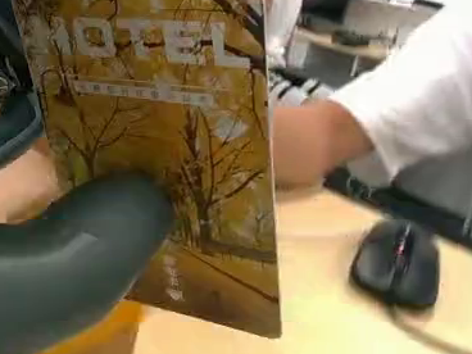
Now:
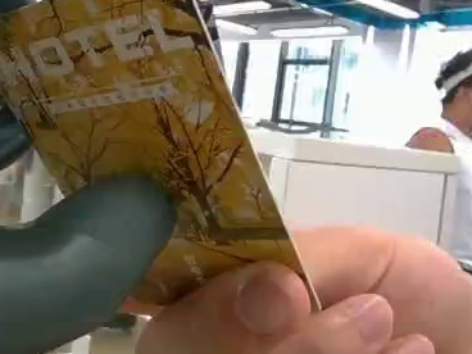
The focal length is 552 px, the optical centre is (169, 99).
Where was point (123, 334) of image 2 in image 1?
out of view
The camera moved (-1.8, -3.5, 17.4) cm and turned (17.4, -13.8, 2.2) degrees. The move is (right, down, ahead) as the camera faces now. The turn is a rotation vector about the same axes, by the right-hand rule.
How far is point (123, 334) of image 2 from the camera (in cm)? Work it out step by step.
In image 1: out of view, so can't triangulate
Depth by eye ≈ 61.1 cm
